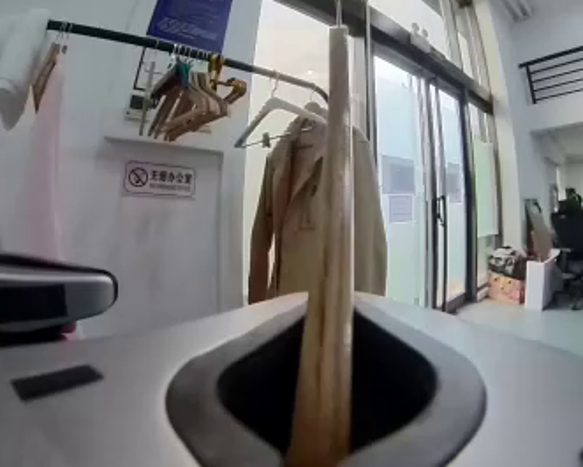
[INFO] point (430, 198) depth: 2.13m.
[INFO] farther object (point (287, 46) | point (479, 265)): Point (479, 265).
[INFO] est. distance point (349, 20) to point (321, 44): 0.34m.
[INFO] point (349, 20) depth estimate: 1.57m.
